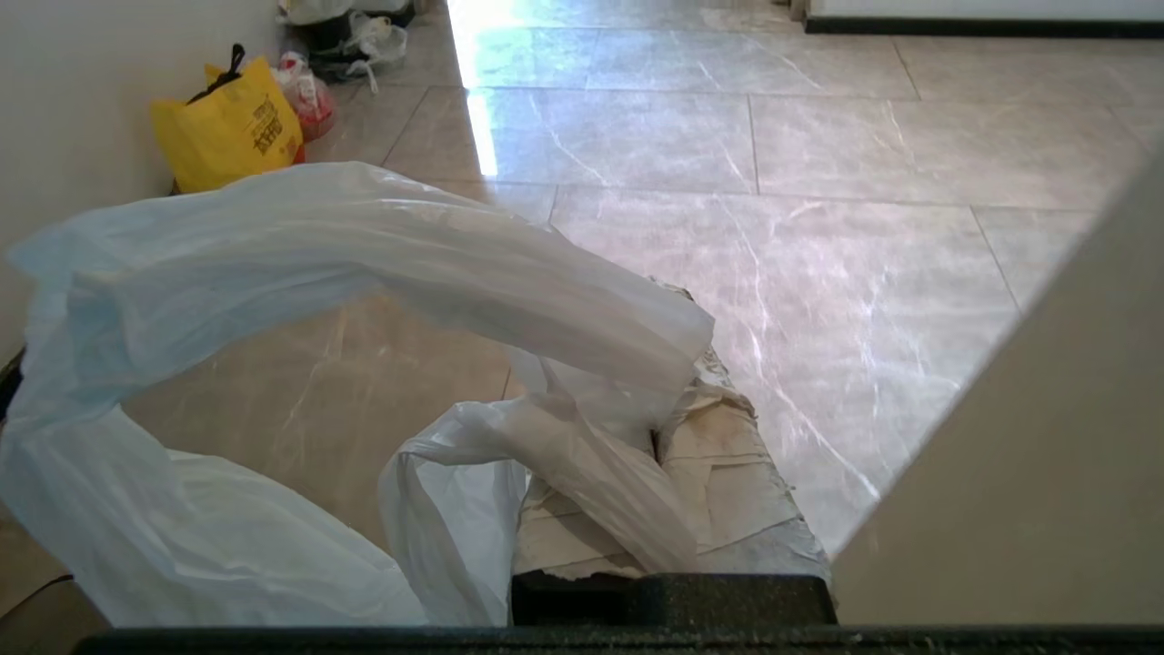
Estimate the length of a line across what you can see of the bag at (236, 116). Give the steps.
Real span ≈ 26.3 cm
Opposite edges: (162, 149), (282, 96)
Apparent span = √((282 − 162)² + (149 − 96)²) = 131 px
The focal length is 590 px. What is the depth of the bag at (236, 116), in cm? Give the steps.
Depth = focal length × real span ÷ apparent span = 590 × 26.3 ÷ 131 = 118.5 cm
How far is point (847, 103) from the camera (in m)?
1.427
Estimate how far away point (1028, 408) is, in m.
0.252
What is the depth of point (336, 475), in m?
0.817
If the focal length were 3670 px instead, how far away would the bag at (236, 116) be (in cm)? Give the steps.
Depth = focal length × real span ÷ apparent span = 3670 × 26.3 ÷ 131 = 736.8 cm
